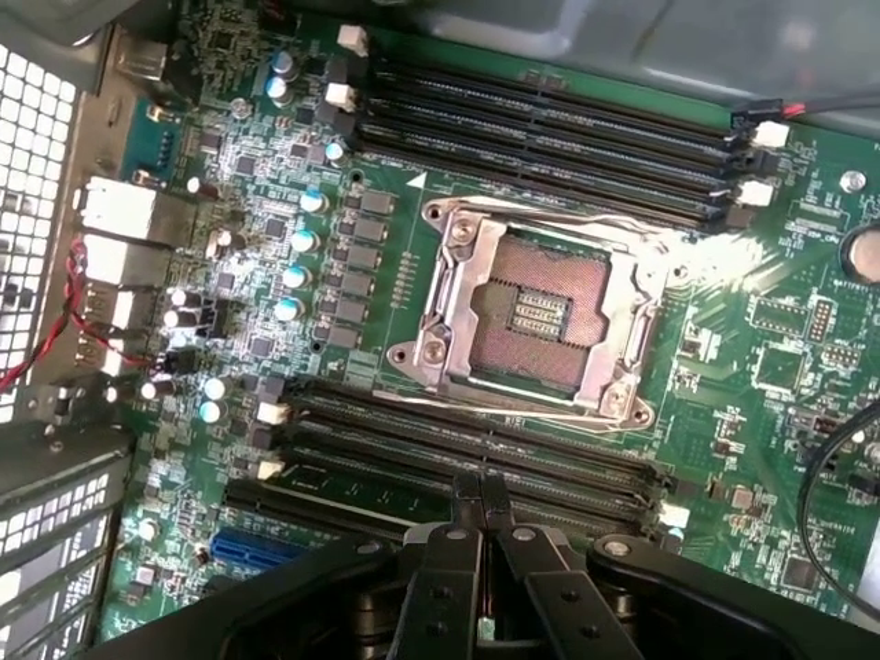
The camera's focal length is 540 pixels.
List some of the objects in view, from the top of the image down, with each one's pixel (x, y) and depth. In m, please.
black cable: [751, 113], 0.186 m
red and black wire: [77, 257], 0.183 m
green motherboard: [765, 340], 0.198 m
black cable: [871, 414], 0.173 m

